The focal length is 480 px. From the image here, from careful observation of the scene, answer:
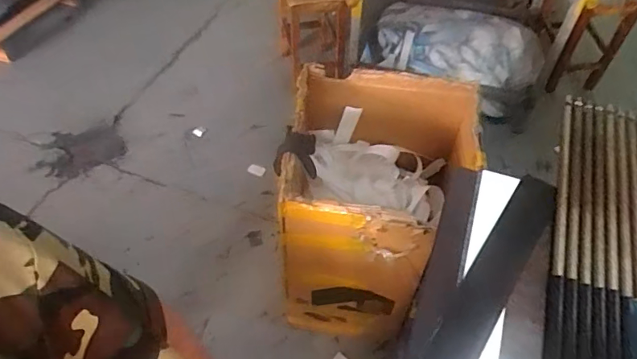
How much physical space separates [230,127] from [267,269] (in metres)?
0.733

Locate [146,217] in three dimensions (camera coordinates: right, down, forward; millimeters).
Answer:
(-627, 139, 1738)

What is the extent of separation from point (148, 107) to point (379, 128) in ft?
3.992

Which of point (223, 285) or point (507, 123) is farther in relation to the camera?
point (507, 123)

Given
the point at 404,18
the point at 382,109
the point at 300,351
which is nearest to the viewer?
the point at 382,109

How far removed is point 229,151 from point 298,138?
1025 mm

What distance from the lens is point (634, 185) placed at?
2.518 ft

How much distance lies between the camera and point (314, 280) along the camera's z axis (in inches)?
45.79

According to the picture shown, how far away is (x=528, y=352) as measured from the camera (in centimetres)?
61.4

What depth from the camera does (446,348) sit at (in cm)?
133.1

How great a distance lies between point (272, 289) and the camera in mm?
1519

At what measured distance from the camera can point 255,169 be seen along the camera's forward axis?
74.08 inches

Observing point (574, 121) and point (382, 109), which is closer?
point (574, 121)

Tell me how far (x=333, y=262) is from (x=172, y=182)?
3.210 feet

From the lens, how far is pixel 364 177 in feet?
4.146

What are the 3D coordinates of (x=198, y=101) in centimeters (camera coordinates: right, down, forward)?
(-52.8, -34.1, 209.1)

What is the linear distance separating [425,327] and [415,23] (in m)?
1.321

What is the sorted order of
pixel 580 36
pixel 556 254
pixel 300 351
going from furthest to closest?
pixel 580 36 → pixel 300 351 → pixel 556 254

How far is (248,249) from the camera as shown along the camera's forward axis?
5.327 feet

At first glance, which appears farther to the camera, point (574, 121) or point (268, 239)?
point (268, 239)

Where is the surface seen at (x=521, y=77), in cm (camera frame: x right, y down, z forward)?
(76.7, -38.4, 179.8)

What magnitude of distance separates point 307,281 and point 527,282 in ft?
1.993

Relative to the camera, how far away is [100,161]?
1.885 m
